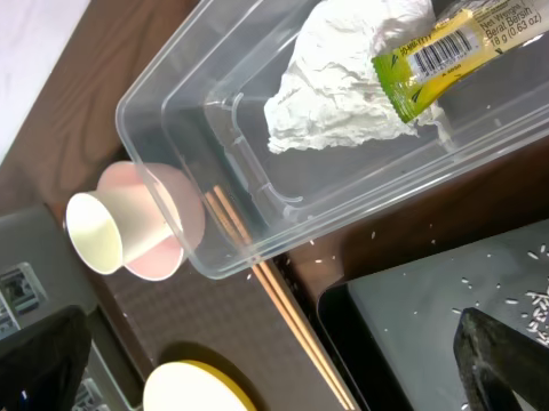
| camera range to point x=351, y=139 (cm) | 25.7 |
| deeper of point x=208, y=263 and point x=291, y=264 | point x=291, y=264 |
| depth reading for point x=455, y=384 (cm) | 28.6 |
